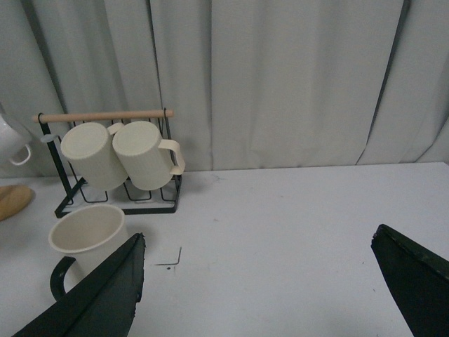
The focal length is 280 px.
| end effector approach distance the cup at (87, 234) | 23.2 cm |
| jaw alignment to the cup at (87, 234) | 21.2 cm to the left, then 21.6 cm down |
